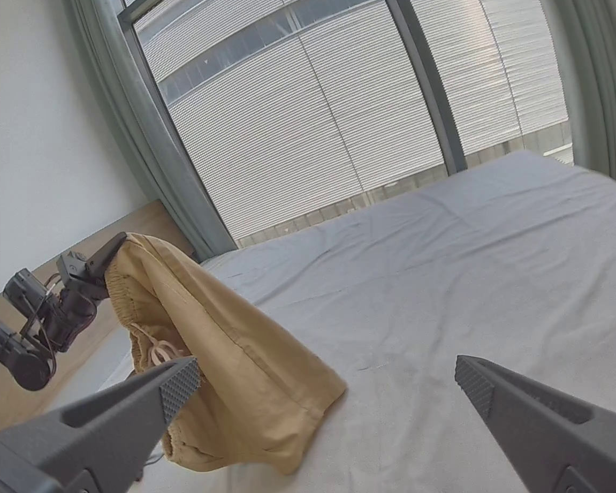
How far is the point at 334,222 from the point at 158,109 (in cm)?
124.7

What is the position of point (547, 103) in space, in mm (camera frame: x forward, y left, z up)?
(1008, -1240, 722)

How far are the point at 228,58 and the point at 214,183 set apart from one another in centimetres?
73.3

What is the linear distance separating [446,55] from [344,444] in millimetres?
1517

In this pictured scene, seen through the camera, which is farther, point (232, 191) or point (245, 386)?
point (232, 191)

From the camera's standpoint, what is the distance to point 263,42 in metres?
1.238

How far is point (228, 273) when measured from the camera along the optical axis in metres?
1.362

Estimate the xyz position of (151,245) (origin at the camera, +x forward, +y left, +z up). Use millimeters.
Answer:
(370, 224, -2)

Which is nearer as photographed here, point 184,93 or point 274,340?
point 274,340

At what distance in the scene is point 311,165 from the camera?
1485mm

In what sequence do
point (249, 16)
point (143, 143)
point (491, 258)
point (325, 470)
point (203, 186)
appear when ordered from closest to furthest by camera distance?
point (325, 470) < point (491, 258) < point (249, 16) < point (143, 143) < point (203, 186)

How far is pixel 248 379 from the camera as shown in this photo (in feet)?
1.334

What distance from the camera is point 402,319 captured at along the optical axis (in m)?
0.608

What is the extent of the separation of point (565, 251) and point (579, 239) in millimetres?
63

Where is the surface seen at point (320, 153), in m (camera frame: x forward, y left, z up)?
(1.452, -0.064, 0.503)

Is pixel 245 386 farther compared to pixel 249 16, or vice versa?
pixel 249 16

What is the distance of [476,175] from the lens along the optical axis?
110.5 cm

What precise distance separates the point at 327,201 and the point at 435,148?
676 millimetres

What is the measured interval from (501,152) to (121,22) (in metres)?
2.356

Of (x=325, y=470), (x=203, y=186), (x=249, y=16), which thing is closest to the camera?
(x=325, y=470)

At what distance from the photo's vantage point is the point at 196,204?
5.010 ft

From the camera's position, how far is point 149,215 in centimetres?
146.0

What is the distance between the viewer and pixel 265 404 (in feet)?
1.346
